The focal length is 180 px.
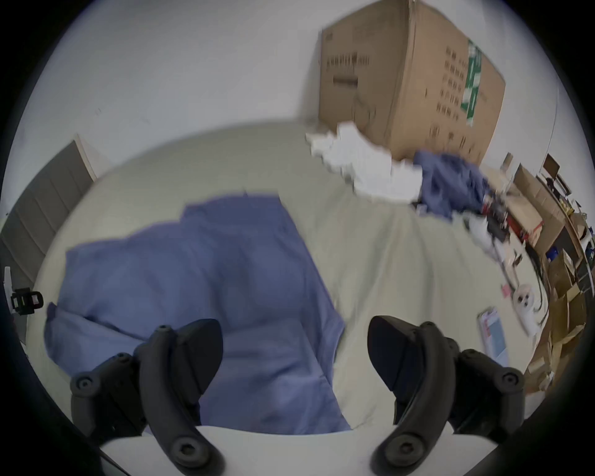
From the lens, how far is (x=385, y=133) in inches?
13.73

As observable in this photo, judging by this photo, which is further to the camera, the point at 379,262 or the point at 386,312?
the point at 379,262

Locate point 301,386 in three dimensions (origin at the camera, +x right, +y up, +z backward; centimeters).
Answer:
(0.4, -14.7, -13.5)

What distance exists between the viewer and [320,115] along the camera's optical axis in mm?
741

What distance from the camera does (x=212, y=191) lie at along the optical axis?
1.100 feet

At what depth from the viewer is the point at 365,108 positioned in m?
0.39

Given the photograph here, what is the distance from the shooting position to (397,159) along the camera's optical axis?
0.38 meters

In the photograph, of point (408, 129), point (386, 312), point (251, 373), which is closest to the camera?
point (251, 373)

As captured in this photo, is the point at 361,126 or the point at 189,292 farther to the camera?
the point at 361,126

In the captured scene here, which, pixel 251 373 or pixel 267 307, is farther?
pixel 267 307

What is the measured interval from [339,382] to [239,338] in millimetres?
118

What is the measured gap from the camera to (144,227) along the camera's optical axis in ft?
0.89

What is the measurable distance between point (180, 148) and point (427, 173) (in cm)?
83.8

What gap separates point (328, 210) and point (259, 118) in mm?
754

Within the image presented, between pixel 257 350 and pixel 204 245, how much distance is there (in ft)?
0.52

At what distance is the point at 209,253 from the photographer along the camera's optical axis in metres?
0.23

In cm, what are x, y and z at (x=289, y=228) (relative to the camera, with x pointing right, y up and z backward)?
(-1.2, 1.5, -25.5)

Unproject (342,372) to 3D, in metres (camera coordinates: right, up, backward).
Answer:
(0.047, -0.140, -0.146)

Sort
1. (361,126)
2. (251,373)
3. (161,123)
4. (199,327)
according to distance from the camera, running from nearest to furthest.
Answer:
(199,327) < (251,373) < (361,126) < (161,123)

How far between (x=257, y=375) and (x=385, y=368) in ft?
0.44

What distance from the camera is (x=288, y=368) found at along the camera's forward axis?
5.85 inches

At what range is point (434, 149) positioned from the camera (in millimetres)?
358

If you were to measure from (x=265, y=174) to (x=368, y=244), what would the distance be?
0.860 ft
